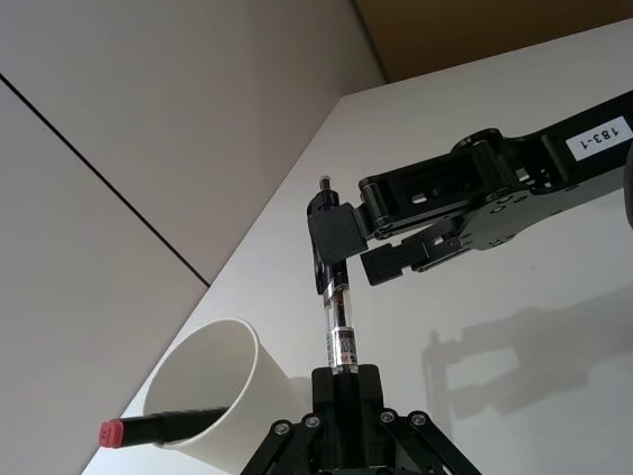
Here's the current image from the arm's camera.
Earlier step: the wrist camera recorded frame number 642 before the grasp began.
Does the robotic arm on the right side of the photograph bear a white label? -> Yes, the robotic arm on the right bears a white label.
Need to know the nearer one: the red-capped marker at [151, 429] or the point at [187, 161]. -> The red-capped marker at [151, 429]
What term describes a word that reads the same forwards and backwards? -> A word that reads the same forwards and backwards is called a palindrome.
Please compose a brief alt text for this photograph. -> Two black robotic grippers hold a pen above a white surface, beside a white cup containing a dark marker with a red end.
Can you see whether the point at [108, 5] or the slim pen at [336, 318] is farther from the camera? -> The point at [108, 5]
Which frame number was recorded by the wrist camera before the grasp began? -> The wrist camera recorded frame number 642 before the grasp began.
Give me the depth of the point at [397, 211]. Measure in meters. -> About 0.145m
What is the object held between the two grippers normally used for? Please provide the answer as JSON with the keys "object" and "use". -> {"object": "pen", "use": "writing"}
Camera-to-white paper cup at [230, 385] range, in meters? -> About 0.330m
